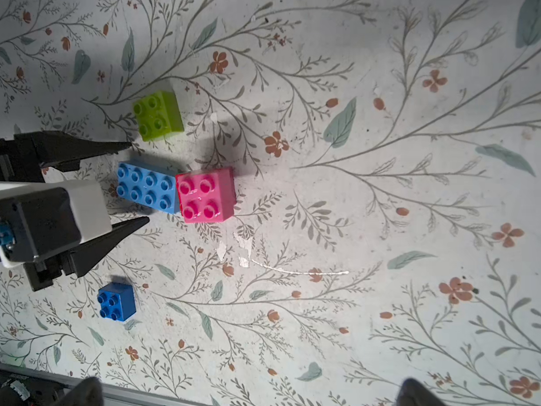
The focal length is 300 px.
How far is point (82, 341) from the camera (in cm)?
39.5
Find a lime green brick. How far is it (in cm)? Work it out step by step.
Pixel: (157, 111)
Endpoints: (137, 121), (178, 109)
Size in the image = sqrt((178 - 137)^2 + (121 - 109)^2) = 43 px
Physical size: about 3.6 cm
Distance = focal length * physical size / size in the image = 300 * 3.6 / 43 = 25.1 cm
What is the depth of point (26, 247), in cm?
16.5
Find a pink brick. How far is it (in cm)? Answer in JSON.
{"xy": [207, 191], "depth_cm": 20.6}
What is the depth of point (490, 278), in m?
0.20
